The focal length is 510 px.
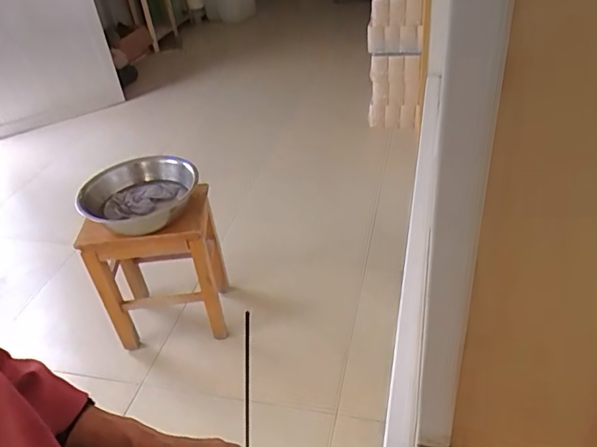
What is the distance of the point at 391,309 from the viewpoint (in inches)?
64.93

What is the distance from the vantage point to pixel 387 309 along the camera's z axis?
165.8 centimetres

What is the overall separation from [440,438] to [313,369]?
1097 mm

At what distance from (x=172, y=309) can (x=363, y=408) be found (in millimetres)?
706

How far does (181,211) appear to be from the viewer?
55.38 inches

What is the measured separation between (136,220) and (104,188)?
128mm

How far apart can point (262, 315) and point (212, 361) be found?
227mm

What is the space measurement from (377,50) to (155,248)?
1.780 meters

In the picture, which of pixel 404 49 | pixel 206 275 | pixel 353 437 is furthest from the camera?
pixel 404 49

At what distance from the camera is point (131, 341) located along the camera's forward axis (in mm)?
1654

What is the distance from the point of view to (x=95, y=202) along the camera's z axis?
1.388 meters

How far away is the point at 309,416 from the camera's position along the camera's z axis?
1.449m

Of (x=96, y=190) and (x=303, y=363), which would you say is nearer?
(x=96, y=190)

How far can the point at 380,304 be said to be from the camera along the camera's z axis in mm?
1681

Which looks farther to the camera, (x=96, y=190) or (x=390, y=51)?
(x=390, y=51)

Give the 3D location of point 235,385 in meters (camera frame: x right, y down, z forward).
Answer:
(-0.214, 0.549, 1.717)

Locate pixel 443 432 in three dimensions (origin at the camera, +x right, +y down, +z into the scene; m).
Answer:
(0.140, 0.201, 0.489)

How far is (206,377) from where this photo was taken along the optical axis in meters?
1.764

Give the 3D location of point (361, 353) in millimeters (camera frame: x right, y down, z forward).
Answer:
(192, 399, 1557)

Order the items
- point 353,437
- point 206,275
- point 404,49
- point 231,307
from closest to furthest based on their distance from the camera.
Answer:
point 353,437 < point 206,275 < point 231,307 < point 404,49

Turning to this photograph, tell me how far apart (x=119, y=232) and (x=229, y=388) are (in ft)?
2.262

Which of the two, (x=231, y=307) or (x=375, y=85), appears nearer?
(x=231, y=307)

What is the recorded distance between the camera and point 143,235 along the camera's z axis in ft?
4.482
